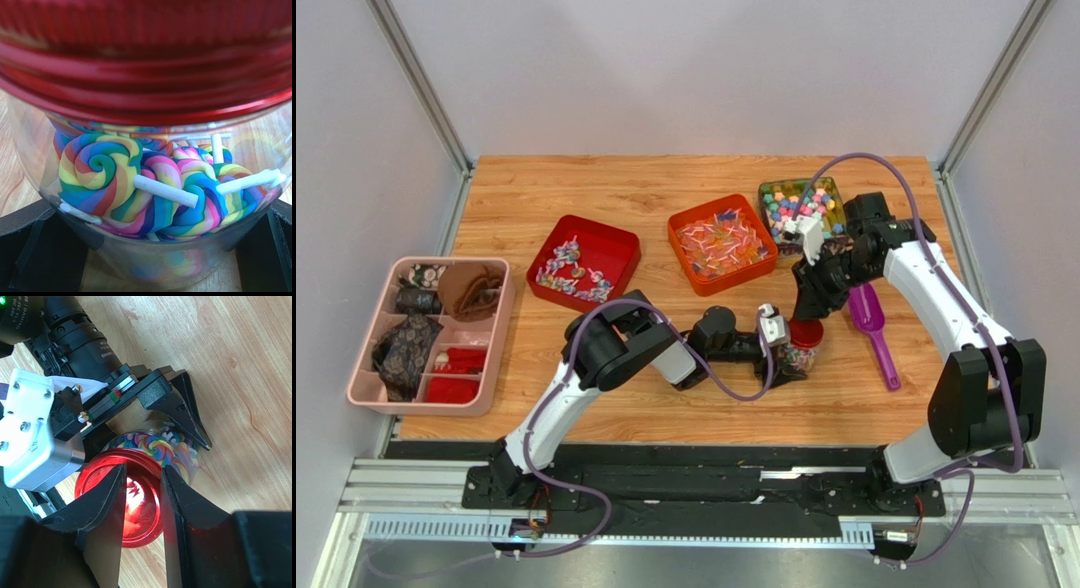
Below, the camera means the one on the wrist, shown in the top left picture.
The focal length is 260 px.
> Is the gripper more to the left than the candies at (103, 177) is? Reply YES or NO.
NO.
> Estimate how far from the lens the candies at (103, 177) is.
71 mm.
